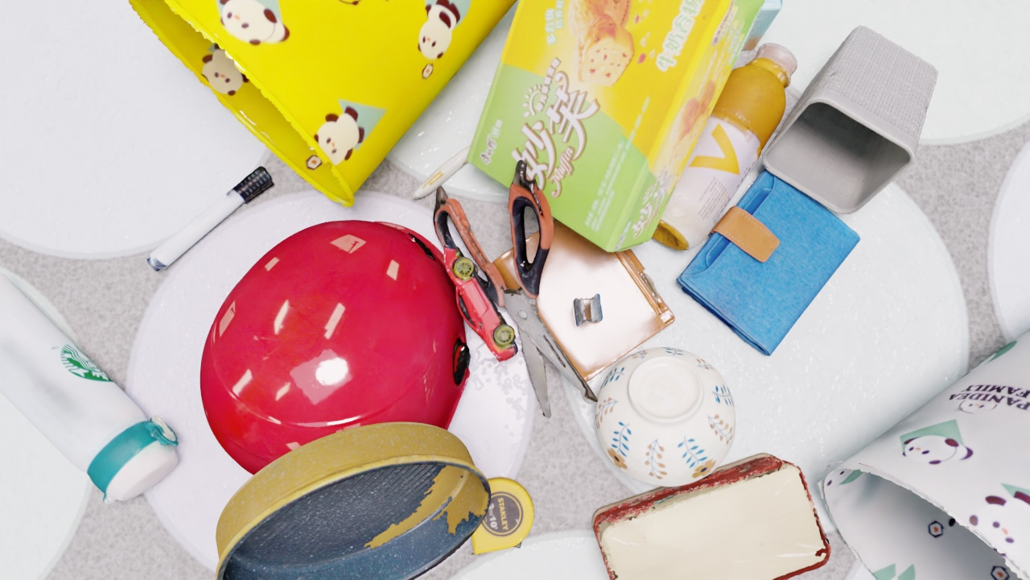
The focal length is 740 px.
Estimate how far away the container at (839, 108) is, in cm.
60.6
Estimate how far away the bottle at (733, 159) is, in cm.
62.8
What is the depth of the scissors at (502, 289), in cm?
60.9
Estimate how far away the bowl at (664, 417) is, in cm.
58.3
